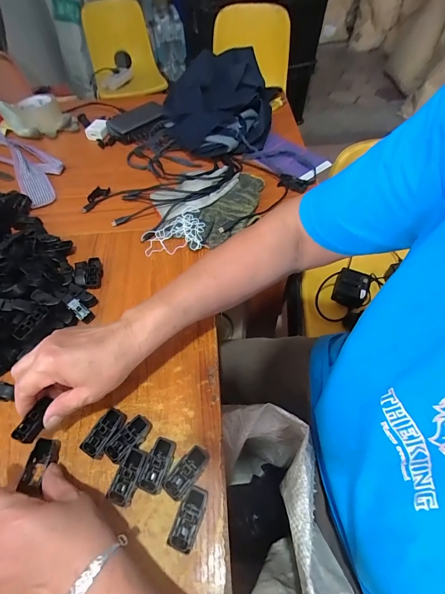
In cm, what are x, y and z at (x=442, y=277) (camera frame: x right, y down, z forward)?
(15.9, -1.4, 23.7)

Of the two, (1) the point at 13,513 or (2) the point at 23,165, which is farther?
(2) the point at 23,165

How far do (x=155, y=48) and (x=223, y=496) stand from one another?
9.320 ft

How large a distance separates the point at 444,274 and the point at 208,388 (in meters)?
0.250

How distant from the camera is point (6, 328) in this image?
1.229ft

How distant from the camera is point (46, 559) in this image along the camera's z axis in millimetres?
215

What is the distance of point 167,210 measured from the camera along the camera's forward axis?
20.83 inches

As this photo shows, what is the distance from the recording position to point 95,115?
0.788 m

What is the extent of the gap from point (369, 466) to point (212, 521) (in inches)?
6.07

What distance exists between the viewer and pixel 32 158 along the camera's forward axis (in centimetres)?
64.7

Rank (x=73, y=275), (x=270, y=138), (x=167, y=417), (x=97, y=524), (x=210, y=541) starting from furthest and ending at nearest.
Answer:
1. (x=270, y=138)
2. (x=73, y=275)
3. (x=167, y=417)
4. (x=210, y=541)
5. (x=97, y=524)

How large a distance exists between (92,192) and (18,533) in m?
0.513

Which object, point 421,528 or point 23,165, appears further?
point 23,165

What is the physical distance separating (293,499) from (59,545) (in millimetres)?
229

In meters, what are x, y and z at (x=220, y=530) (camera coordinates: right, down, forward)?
(-0.002, 0.217, 0.286)

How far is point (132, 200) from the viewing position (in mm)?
566

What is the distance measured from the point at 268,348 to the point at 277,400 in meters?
0.101

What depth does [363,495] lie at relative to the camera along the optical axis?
28.5cm

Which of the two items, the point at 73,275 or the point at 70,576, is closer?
the point at 70,576

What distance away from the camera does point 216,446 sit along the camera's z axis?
32.9 centimetres

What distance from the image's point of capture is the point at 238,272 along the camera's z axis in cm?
35.4

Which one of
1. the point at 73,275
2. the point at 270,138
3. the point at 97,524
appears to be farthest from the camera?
the point at 270,138

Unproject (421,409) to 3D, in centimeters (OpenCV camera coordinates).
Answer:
(15.7, 8.9, 25.4)
